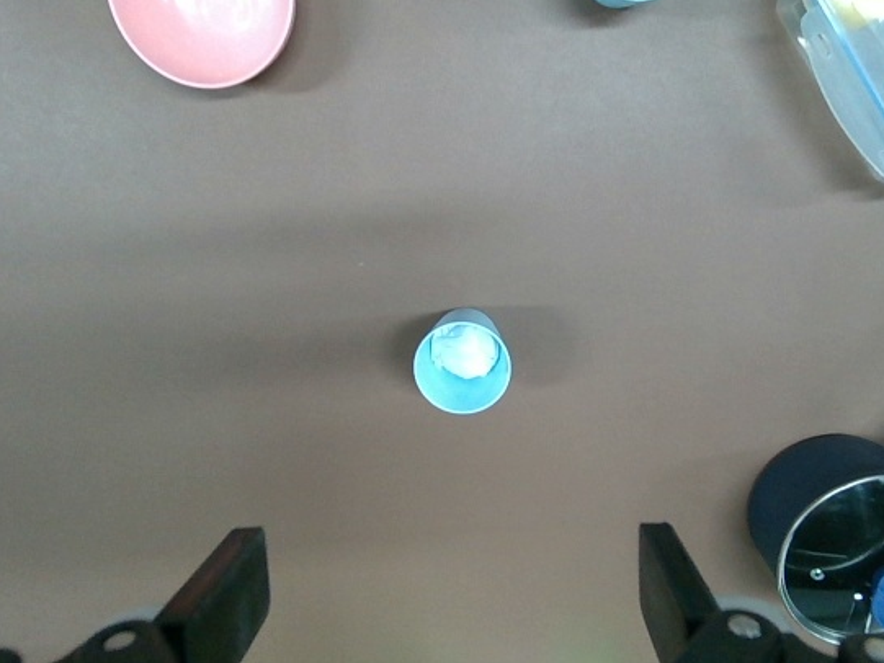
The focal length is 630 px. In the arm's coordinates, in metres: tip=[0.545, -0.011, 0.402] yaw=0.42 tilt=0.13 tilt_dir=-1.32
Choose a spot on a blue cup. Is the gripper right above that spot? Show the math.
Blue cup: pixel (463, 361)
Spot straight below the gripper: (490, 258)
Error right in the picture ≈ -0.025 m
Error up in the picture ≈ -0.087 m
Picture right, in the arm's axes = (cos(yaw), sin(yaw)) = (cos(0.42), sin(0.42)) = (0.913, 0.408)
Picture up, in the arm's axes = (-sin(yaw), cos(yaw)) = (-0.408, 0.913)
Move = error right · picture right + error up · picture up = -0.025 · (0.913, 0.408) + (-0.087) · (-0.408, 0.913) = (0.013, -0.090) m
New position = tip + move = (0.545, -0.011) + (0.013, -0.090) = (0.558, -0.101) m
Length of the move = √(0.013² + (-0.090)²) = 0.091 m
Lined up (within 0.02 m)? 0.091 ≥ 0.02, so no
